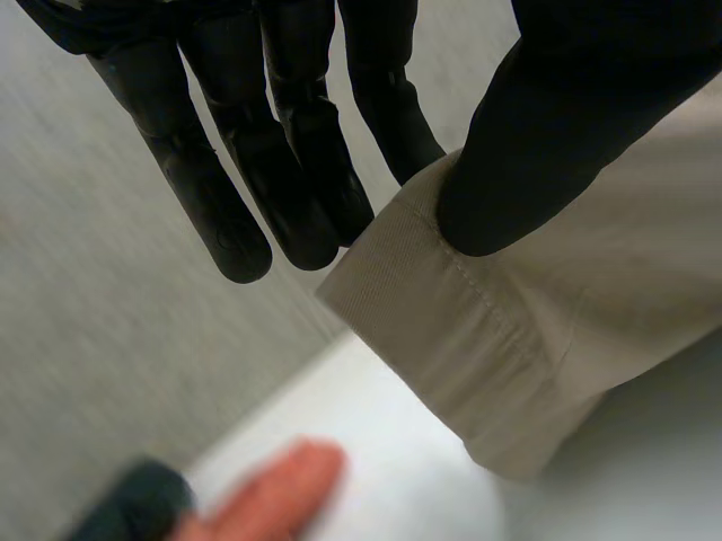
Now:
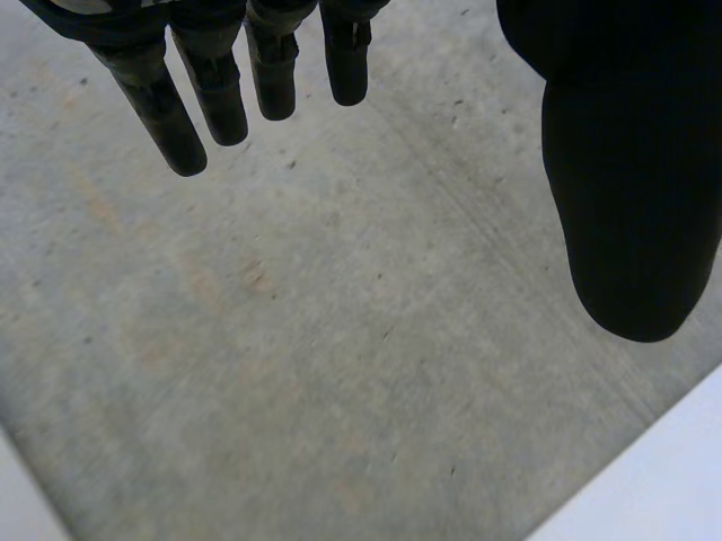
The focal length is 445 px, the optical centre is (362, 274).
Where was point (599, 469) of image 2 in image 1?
[298, 373]
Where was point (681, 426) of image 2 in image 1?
[352, 345]
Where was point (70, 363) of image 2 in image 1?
out of view
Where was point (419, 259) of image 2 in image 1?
[180, 220]
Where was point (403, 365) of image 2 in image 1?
[161, 301]
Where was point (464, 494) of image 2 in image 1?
[201, 392]
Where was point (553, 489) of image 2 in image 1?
[266, 387]
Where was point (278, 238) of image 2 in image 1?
[52, 190]
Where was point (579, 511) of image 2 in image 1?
[281, 400]
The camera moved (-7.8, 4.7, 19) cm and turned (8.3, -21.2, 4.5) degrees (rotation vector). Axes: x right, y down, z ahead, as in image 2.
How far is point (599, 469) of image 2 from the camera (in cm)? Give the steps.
Same point in image 1: (298, 373)
Lens distortion: small
Without the rotation = (298, 373) rotated by (-8.3, 21.2, -4.5) degrees = (477, 445)
Parallax in x = 477 - 599 = -122 px
Pixels from centre = 477 - 362 = 115 px
Depth = (focal length * move right - pixels from centre * move ahead) / parallax = (445 * (-7.8) - 115 * 19) / (-122) = (-3471 - 2185) / (-122) = -5656 / (-122) = 46.4 cm
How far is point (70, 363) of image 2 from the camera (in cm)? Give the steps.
Same point in image 1: out of view, so can't triangulate
Estimated depth ≈ 47.4 cm
